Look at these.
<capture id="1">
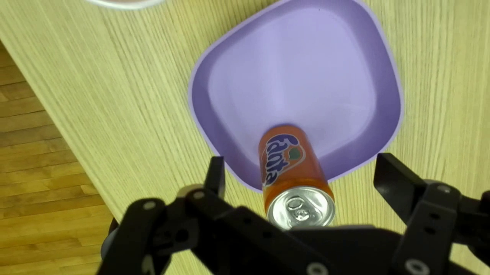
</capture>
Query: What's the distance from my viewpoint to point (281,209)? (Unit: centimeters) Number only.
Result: 21.6
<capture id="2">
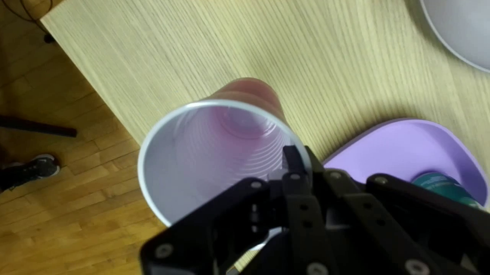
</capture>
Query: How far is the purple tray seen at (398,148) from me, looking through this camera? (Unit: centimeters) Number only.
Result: 32.3
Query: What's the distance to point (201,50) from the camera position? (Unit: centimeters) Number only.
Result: 30.4
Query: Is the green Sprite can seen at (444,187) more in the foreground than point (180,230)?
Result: No.
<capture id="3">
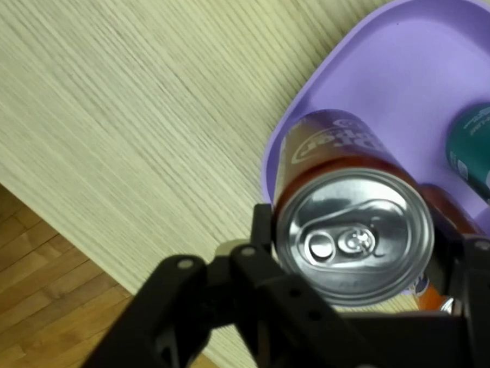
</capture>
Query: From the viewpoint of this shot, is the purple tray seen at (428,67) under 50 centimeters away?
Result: Yes.
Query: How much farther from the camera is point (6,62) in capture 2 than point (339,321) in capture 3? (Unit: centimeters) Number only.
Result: 104.3
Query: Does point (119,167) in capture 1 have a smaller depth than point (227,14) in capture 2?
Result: No.
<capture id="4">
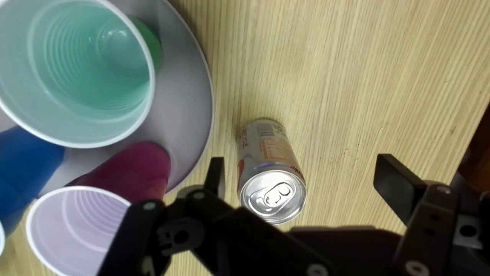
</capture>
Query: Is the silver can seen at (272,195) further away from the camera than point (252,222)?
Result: Yes.
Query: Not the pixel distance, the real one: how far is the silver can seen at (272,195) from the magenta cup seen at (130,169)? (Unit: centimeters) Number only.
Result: 12.3
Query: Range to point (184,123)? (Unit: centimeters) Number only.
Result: 29.9
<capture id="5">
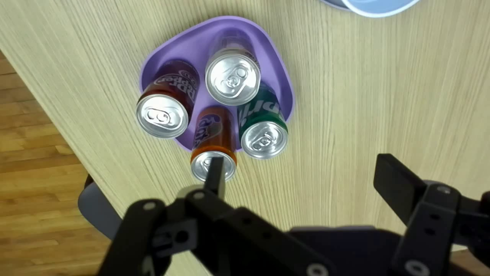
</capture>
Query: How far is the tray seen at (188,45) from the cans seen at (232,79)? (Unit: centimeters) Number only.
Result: 11.6
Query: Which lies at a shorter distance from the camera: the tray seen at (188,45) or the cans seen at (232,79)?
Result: cans
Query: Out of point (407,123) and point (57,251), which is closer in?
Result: point (407,123)
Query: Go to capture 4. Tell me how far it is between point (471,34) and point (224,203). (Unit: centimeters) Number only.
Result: 31.0
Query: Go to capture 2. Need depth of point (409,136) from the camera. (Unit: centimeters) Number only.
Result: 31.4
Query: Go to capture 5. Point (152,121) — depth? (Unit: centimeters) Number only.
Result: 29.7
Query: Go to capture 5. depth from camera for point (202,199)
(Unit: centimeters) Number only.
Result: 11.3
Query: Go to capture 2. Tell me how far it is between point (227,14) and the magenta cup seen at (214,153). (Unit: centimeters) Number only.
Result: 15.5
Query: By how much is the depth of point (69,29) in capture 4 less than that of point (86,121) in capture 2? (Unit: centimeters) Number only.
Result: 97.6
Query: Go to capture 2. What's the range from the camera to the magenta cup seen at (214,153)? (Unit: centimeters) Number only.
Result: 21.4
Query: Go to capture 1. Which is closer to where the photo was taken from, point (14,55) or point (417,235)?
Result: point (417,235)
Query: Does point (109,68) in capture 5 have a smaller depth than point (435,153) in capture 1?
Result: No.
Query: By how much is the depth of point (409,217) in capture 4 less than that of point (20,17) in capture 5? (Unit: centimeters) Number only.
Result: 20.1
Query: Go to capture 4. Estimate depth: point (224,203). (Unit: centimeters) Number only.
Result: 11.0
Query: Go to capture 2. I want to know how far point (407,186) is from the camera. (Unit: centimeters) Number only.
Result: 12.0
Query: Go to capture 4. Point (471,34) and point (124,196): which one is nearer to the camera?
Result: point (124,196)
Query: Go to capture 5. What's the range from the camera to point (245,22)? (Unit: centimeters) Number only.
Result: 33.9
